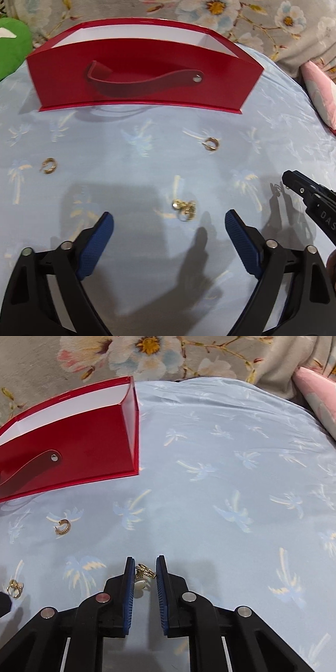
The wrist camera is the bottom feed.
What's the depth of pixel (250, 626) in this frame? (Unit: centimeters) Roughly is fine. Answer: 6 cm
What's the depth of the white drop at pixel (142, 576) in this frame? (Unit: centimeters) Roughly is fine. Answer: 13 cm
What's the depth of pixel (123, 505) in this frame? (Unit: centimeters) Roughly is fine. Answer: 19 cm
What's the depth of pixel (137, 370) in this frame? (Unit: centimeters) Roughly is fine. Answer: 43 cm
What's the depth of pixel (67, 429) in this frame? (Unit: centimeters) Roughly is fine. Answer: 16 cm
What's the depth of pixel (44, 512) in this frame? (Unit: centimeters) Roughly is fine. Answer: 19 cm
